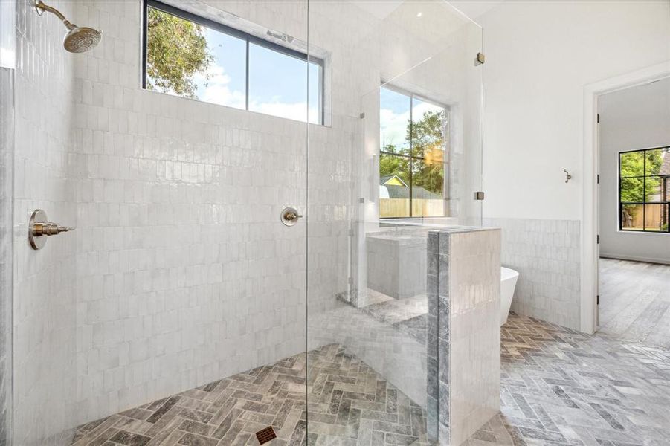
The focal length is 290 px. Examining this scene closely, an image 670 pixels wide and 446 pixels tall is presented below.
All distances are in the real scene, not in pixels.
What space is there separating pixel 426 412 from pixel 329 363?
547mm

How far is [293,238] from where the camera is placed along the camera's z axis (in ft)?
7.89

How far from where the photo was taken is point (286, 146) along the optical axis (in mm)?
2332

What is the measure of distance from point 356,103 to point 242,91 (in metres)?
0.98

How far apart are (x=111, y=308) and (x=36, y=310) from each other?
0.67 metres

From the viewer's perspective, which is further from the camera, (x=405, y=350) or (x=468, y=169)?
(x=468, y=169)

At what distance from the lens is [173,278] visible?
1.92m

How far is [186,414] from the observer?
1.75m

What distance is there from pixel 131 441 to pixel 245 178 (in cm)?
167

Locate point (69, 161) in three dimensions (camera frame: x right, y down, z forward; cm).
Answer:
(-143, -33, 156)

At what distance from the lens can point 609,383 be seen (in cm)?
193

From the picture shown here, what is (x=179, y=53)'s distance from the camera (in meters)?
2.05

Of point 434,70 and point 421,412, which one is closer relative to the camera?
point 421,412

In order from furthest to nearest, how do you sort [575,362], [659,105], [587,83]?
[659,105], [587,83], [575,362]

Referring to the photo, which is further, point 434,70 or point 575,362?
point 575,362

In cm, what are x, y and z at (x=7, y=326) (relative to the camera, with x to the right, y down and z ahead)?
(-90, 29, 79)

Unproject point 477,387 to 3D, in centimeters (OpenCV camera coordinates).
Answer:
(75, 87, 152)

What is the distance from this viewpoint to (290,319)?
93.6 inches

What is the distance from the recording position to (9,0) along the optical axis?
33.1 inches

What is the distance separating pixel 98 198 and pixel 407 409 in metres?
2.07

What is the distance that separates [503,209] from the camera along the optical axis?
11.3 feet

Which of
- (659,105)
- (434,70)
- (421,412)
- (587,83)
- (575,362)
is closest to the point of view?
(421,412)

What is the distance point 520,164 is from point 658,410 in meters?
2.38
